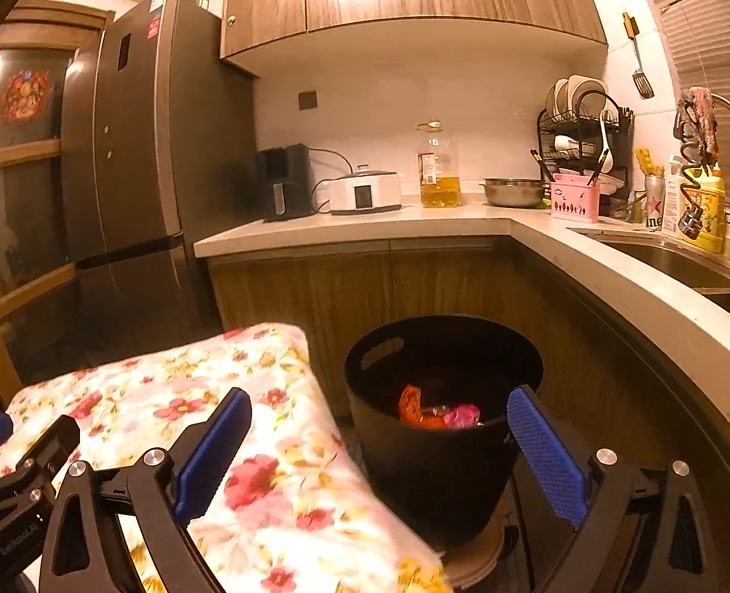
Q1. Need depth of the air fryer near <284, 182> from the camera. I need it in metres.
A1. It's 1.132 metres away.

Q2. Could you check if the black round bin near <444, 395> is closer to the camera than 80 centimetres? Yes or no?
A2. Yes

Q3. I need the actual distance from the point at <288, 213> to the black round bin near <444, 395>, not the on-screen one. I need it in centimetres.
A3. I'd say 94.3 centimetres.

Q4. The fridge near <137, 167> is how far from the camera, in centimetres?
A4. Somewhere near 73.2 centimetres.

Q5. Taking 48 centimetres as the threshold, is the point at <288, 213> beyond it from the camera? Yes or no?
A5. Yes

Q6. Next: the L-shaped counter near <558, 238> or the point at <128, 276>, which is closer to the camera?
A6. Pretty sure it's the L-shaped counter near <558, 238>.

